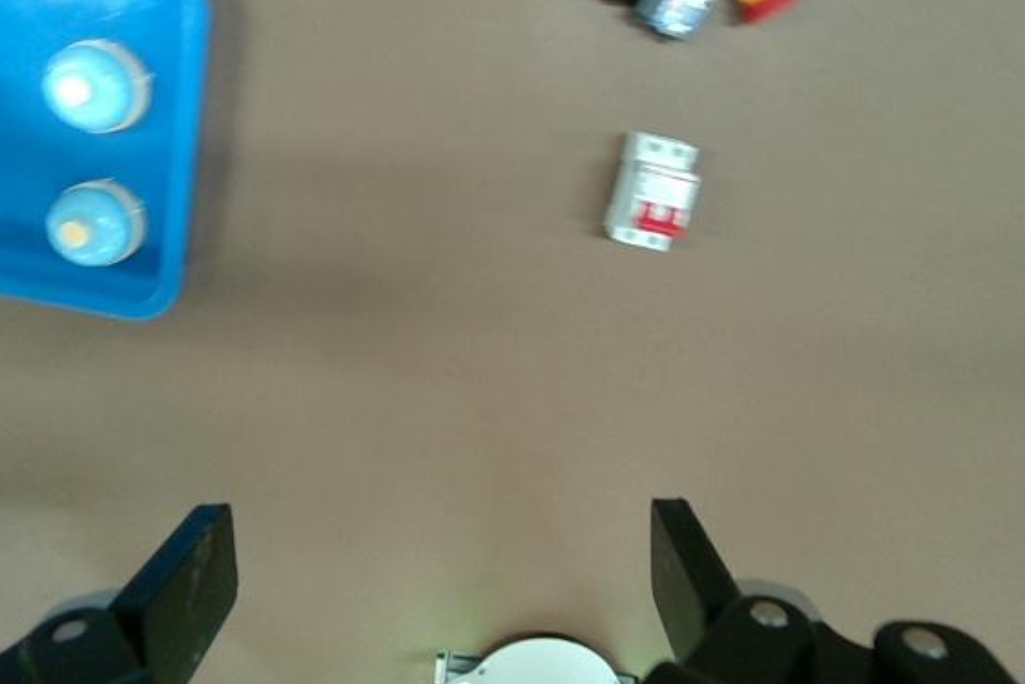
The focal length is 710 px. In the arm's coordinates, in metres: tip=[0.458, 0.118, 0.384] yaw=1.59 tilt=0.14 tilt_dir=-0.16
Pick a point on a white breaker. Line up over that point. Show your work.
White breaker: at (657, 185)
Spot straight below the gripper: (482, 204)
Gap right in the picture ≈ 0.118 m
Gap up in the picture ≈ 0.025 m
Picture right, in the arm's axes = (cos(yaw), sin(yaw)) = (cos(1.59), sin(1.59)) = (-0.019, 1.000)
Picture up, in the arm's axes = (-sin(yaw), cos(yaw)) = (-1.000, -0.019)
Move = gap right · picture right + gap up · picture up = 0.118 · (-0.019, 1.000) + 0.025 · (-1.000, -0.019) = (-0.027, 0.118) m
Target = tip + move = (0.458, 0.118) + (-0.027, 0.118) = (0.431, 0.236) m
Distance to move = √((-0.027)² + 0.118²) = 0.121 m
Lined up already (within 0.02 m)? 0.121 ≥ 0.02, so no
